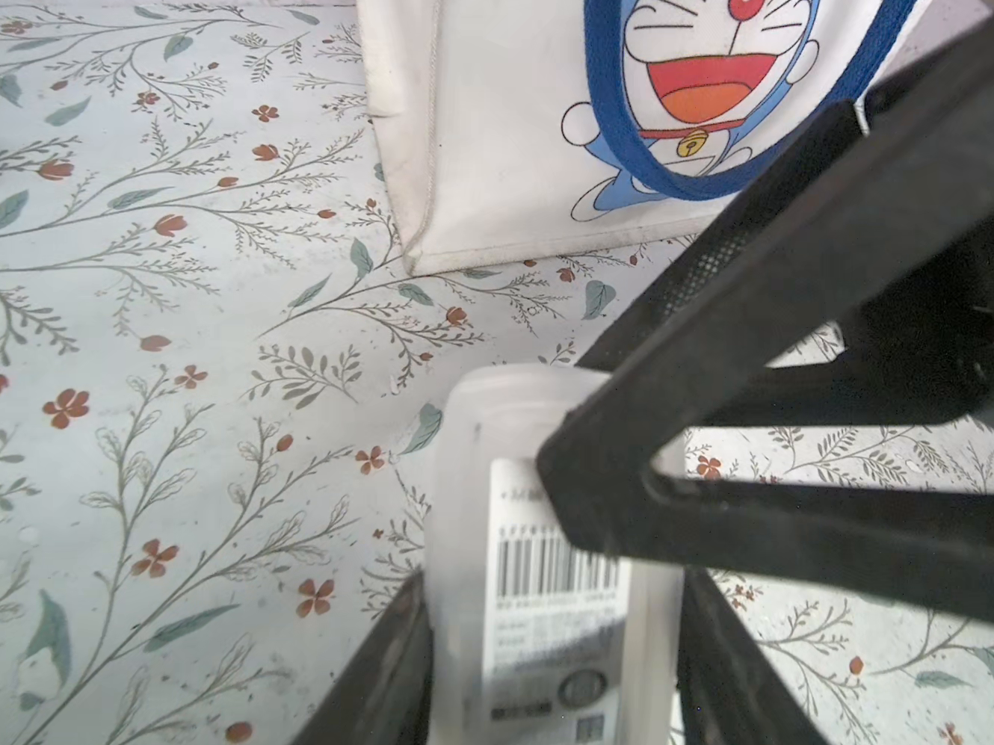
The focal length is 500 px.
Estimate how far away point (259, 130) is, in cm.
33.0
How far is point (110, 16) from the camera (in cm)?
36.0
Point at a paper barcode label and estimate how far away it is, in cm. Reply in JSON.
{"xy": [556, 592], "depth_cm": 8.1}
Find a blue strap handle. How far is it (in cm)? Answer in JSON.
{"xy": [640, 159], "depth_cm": 24.4}
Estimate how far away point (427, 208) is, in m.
0.264
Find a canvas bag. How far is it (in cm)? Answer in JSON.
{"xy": [611, 28], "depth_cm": 19.5}
